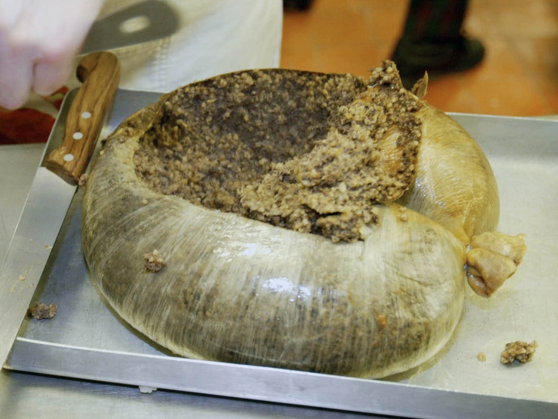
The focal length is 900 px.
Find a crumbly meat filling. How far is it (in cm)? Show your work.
Pixel: (286, 146)
Edge pixels: (139, 148), (418, 146)
Span in the image = √((418 - 139)² + (148 - 146)²) = 279 px
Actual span ≈ 20.6 cm
Distance from the camera = focal length × actual span / span in the image = 900 × 20.6 / 279 = 66.5 cm
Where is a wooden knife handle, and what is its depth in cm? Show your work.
Pixel: (86, 115)
Edge pixels: (64, 179), (108, 52)
Span in the image = √((108 - 64)² + (179 - 52)²) = 134 px
Actual span ≈ 10.8 cm
Distance from the camera = focal length × actual span / span in the image = 900 × 10.8 / 134 = 72.5 cm
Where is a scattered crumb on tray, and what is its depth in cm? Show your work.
Pixel: (517, 352)
Edge pixels: (500, 358), (538, 345)
Span in the image = √((538 - 500)² + (358 - 345)²) = 40 px
Actual span ≈ 2.8 cm
Distance from the camera = focal length × actual span / span in the image = 900 × 2.8 / 40 = 63.0 cm
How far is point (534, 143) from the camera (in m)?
0.782
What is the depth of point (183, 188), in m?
0.662
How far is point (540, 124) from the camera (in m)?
0.778
